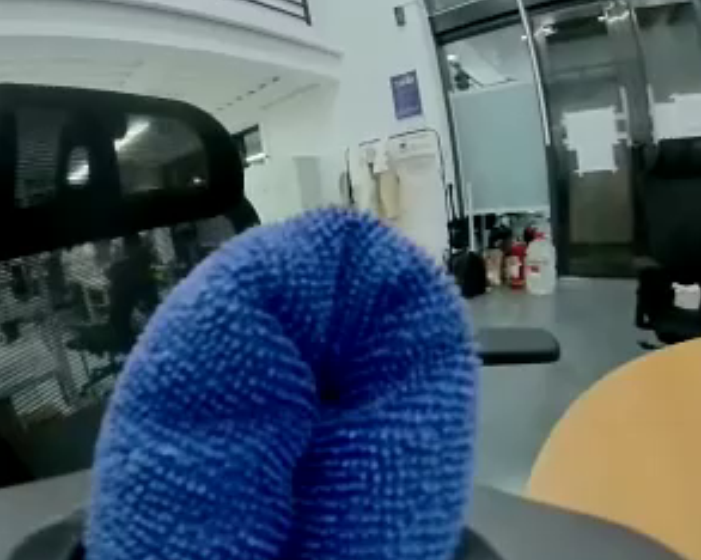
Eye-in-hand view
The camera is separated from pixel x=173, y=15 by 204 centimeters.
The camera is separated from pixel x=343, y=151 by 394 centimeters.
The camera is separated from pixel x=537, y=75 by 296 centimeters.
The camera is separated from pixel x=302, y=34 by 310 centimeters.
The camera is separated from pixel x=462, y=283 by 314 centimeters.
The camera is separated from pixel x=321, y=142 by 408 centimeters.
